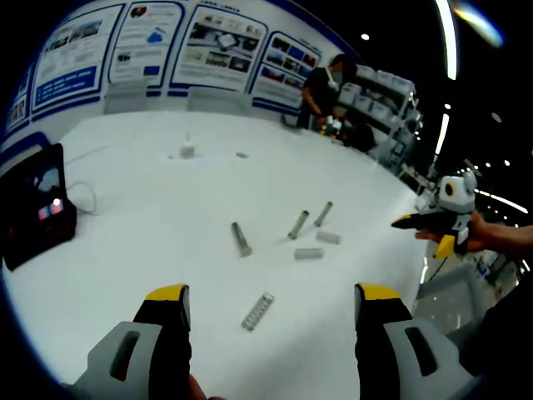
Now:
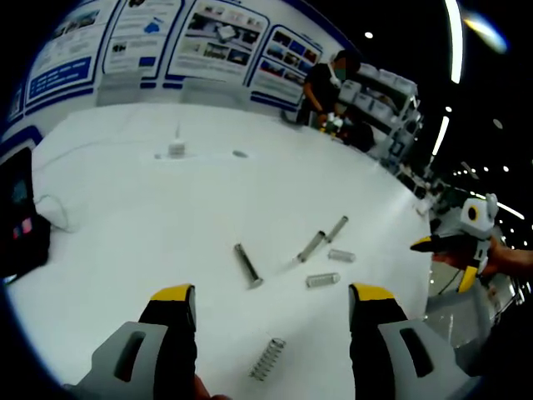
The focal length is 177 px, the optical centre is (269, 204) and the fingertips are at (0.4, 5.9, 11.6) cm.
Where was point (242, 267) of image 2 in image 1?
[237, 240]
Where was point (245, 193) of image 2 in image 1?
[246, 186]
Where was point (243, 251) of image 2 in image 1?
[240, 227]
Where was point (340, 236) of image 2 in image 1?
[328, 221]
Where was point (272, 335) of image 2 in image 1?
[262, 292]
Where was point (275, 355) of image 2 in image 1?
[264, 308]
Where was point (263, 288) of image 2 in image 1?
[254, 256]
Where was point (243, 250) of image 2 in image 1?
[240, 226]
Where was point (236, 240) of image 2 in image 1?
[233, 219]
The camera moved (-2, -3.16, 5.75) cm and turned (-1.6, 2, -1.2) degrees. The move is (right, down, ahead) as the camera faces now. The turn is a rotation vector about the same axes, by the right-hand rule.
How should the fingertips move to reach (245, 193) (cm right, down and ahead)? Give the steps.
Match in image 1: (246, 186)
Lens distortion: small
Without the rotation = (246, 186) rotated by (1.6, -2, 1.2) degrees = (240, 180)
Disparity in y = 180 - 193 = -13 px
Pixels from centre = 180 - 204 = -24 px
Depth = (focal length * move down - pixels from centre * move ahead) / disparity = (177 * (-3.16) - (-24) * 5.75) / (-13) = (-559.32 - (-138)) / (-13) = -421.32 / (-13) = 32.4 cm
Right of the camera = (x - centre x) * depth / focal length = (245 - 269) * 32.4 / 177 = -4.4 cm
Down from the camera = (y - centre y) * depth / focal length = (193 - 204) * 32.4 / 177 = -2.0 cm
From the fingertips = (right, down, depth) - fingertips = (-4.4, -2.0, 32.4) - (0.4, 5.9, 11.6) = (-4.8, -7.9, 20.8) cm
Between the fingers? no
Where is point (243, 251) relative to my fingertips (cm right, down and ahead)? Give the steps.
Match in image 1: (240, 227)
Lens distortion: small
Without the rotation = (240, 227) rotated by (1.6, -2, 1.2) degrees = (233, 221)
Disparity in y = 221 - 251 = -30 px
Pixels from centre = 221 - 204 = 17 px
Depth = (focal length * move down - pixels from centre * move ahead) / disparity = (177 * (-3.16) - 17 * 5.75) / (-30) = (-559.32 - 97.75) / (-30) = -657.07 / (-30) = 21.9 cm
Right of the camera ~ -3.3 cm
Down from the camera ~ 6.0 cm
From the fingertips = (right, down, depth) - fingertips = (-3.3, 6.0, 21.9) - (0.4, 5.9, 11.6) = (-3.7, 0.1, 10.3) cm
Between the fingers? no
